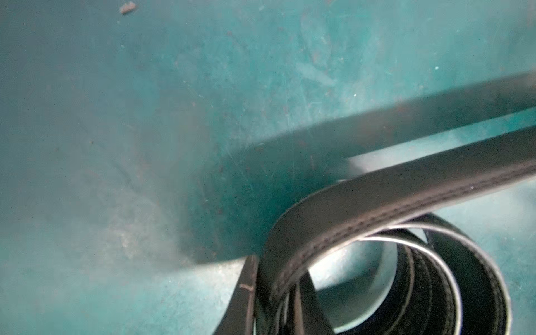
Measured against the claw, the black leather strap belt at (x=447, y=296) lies right.
